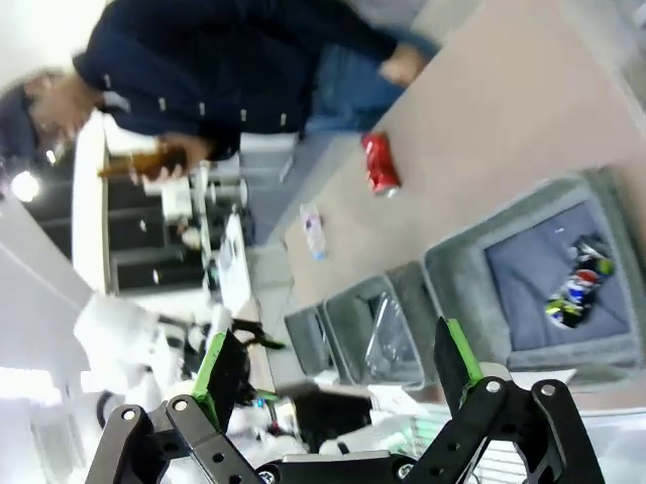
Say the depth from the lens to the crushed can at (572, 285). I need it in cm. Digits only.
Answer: 37.6
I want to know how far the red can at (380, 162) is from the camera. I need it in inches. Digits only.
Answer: 27.8
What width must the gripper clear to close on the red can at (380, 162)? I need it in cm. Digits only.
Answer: 5.5
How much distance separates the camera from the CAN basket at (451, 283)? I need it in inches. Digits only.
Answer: 20.6
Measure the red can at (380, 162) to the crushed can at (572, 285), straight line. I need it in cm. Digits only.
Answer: 43.8
